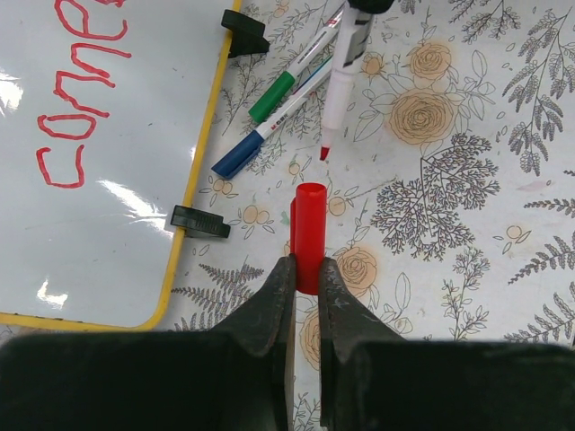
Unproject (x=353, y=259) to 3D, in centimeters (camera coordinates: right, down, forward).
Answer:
(4.0, 2.6, 23.0)

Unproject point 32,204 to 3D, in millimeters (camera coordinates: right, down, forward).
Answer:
(-143, -6, 225)

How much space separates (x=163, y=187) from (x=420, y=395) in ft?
0.809

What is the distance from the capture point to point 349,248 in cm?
23.3

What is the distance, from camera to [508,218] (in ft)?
0.666

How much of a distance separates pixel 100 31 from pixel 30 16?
3.6cm

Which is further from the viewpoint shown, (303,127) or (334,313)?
(303,127)

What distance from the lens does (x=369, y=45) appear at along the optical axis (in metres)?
0.270

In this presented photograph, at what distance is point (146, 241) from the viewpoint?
0.812ft

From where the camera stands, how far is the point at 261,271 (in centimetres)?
25.0

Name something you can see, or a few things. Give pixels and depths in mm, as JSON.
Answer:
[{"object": "blue marker", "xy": [264, 134], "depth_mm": 272}, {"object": "red marker cap", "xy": [311, 228], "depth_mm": 136}, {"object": "green marker", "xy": [285, 83], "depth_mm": 277}]

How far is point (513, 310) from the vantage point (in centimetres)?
19.0

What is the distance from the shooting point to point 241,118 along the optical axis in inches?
11.56

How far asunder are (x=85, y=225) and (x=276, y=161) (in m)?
0.125

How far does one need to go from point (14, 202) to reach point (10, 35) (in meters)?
0.098

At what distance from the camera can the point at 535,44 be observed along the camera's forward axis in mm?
225

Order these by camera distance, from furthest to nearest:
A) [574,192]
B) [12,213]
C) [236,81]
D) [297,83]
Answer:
[236,81], [297,83], [12,213], [574,192]

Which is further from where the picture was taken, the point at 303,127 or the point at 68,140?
the point at 303,127
